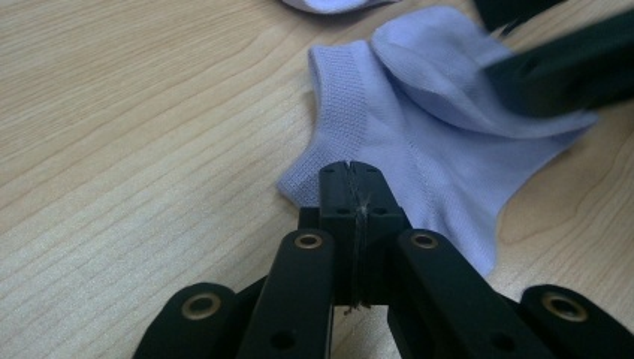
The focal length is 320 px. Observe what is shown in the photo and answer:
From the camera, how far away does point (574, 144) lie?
0.134 m

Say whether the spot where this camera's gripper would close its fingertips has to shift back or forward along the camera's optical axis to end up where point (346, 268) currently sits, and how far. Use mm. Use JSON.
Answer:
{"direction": "back", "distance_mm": 36}

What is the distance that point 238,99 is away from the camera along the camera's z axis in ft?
0.425

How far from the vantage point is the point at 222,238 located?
10.5cm

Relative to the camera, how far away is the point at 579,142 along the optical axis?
13.4 cm

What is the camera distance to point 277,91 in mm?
133

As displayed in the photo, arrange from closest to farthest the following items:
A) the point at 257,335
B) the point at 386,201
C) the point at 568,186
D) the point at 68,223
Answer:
the point at 257,335 → the point at 386,201 → the point at 68,223 → the point at 568,186

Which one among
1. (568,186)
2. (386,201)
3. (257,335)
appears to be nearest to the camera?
(257,335)

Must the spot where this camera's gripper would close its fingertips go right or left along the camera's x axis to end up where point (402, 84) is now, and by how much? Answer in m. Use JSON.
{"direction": "right", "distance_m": 0.021}

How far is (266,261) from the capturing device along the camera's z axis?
0.104 m

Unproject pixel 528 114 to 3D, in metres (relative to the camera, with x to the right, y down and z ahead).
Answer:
(0.063, -0.019, 0.095)

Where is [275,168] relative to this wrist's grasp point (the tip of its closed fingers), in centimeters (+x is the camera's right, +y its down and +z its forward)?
(-2.5, -1.1, 0.5)

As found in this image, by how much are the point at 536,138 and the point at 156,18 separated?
170 mm

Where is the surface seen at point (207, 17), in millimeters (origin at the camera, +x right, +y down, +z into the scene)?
(-50, -74, 148)

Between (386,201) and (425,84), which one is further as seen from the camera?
(425,84)

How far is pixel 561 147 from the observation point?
0.129m

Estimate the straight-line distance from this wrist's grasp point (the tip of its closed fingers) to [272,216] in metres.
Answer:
0.026

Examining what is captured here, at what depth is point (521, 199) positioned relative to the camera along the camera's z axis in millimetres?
120

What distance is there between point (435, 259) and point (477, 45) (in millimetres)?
108

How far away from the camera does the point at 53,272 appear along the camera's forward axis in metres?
0.097

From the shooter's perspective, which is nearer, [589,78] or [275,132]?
[589,78]

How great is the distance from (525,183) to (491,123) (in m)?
0.032

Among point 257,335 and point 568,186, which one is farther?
point 568,186

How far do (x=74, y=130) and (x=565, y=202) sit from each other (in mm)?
185

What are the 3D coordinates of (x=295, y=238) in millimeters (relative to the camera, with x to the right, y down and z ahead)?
(-4, 13, 71)

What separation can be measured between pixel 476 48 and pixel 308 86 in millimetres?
71
